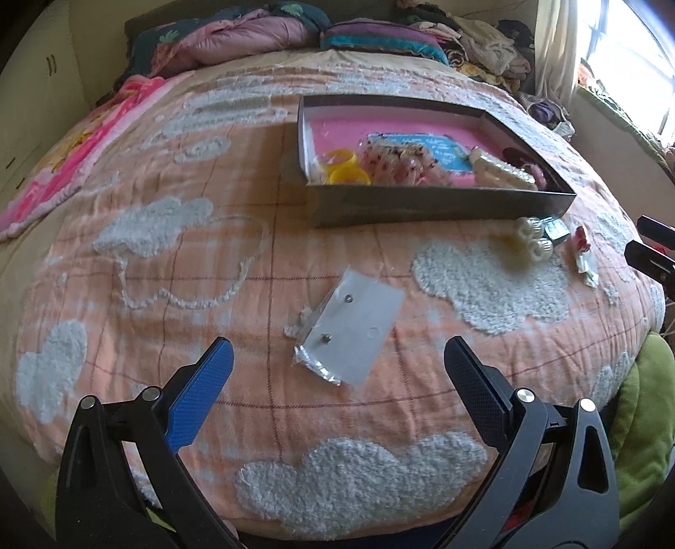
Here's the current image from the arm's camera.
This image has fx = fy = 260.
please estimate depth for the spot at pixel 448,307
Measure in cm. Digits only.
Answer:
16.5
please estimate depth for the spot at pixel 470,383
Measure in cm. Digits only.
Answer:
8.2
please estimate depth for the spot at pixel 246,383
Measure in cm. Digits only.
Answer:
13.3
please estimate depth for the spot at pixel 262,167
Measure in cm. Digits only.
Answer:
24.6
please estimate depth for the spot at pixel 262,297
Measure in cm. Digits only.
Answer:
16.2
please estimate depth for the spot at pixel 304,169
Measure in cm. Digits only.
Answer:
17.7
